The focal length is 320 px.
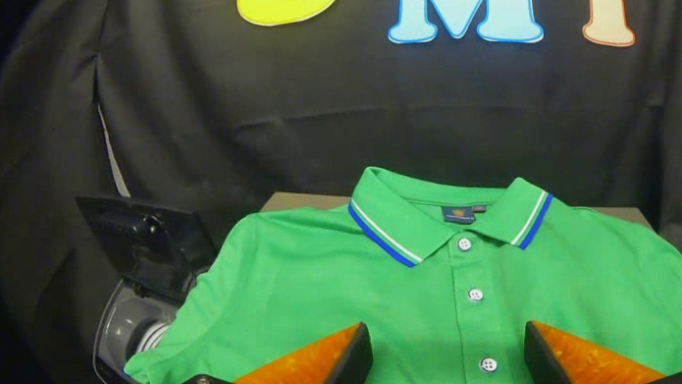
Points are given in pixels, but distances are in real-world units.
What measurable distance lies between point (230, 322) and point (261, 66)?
0.708 meters

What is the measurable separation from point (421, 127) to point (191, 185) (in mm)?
674

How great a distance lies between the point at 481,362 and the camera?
0.443 feet

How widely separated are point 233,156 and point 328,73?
35.5cm

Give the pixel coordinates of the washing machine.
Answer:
(135, 319)

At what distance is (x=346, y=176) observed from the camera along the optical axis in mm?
833

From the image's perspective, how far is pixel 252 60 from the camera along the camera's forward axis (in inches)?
28.61

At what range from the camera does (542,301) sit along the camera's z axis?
158 millimetres

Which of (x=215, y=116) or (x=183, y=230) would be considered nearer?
(x=215, y=116)

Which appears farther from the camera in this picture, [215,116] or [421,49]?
[215,116]

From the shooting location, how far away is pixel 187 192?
89.2 cm

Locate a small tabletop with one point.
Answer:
(296, 202)

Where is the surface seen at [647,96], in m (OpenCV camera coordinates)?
(0.730, -0.295, 0.495)

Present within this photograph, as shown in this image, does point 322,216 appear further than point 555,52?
No

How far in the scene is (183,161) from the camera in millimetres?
853

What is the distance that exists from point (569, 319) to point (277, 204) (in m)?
0.276

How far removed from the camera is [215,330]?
0.190 metres

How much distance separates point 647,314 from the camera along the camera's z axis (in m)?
0.117

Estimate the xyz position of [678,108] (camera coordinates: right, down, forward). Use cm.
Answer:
(78.0, -25.4, 42.4)

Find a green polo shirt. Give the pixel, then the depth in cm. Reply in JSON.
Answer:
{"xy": [445, 291], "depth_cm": 18.6}
